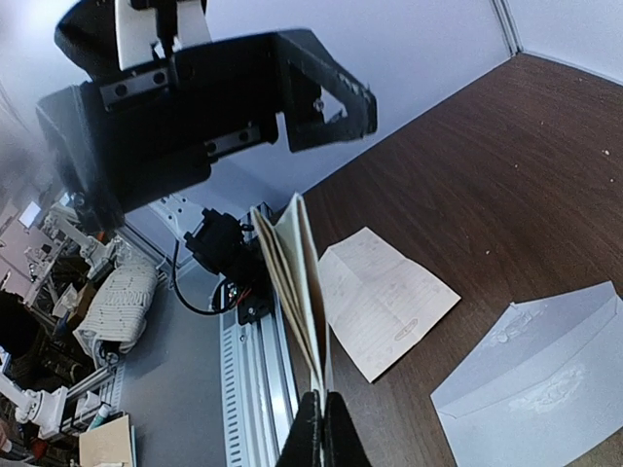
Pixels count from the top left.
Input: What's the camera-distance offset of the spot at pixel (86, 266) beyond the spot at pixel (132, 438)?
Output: approx. 108.8 inches
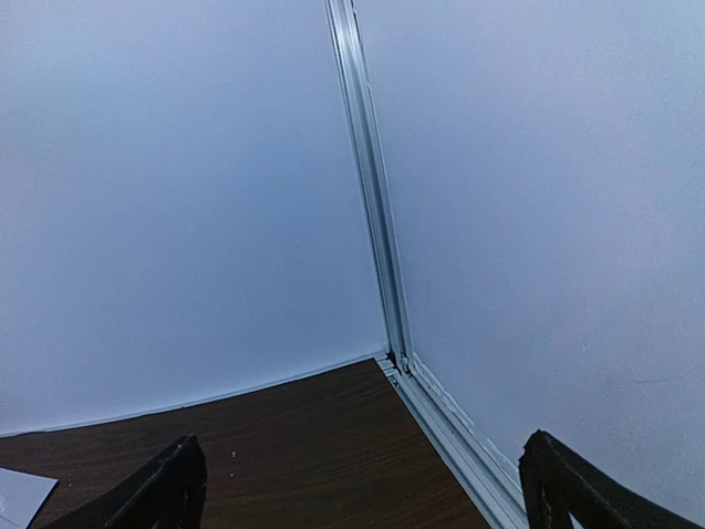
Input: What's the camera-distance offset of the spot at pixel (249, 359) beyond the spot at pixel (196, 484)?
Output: approx. 18.0 inches
